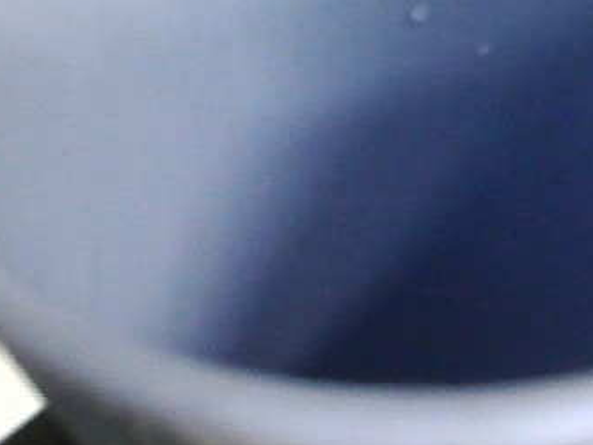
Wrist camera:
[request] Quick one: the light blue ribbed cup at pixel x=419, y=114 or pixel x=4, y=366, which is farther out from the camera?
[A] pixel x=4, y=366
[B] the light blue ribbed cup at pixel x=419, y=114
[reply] [A] pixel x=4, y=366
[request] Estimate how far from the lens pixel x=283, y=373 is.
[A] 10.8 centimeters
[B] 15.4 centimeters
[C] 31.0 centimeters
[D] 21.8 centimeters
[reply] [B] 15.4 centimeters
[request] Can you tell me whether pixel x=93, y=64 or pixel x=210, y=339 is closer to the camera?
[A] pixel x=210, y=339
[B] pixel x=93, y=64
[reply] [B] pixel x=93, y=64
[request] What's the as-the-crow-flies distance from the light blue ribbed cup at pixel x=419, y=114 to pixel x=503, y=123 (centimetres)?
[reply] 1.3 centimeters.
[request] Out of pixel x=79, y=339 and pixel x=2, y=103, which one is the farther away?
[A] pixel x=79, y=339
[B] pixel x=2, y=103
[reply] [B] pixel x=2, y=103
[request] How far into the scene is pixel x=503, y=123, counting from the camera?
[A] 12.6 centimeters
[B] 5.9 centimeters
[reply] [A] 12.6 centimeters
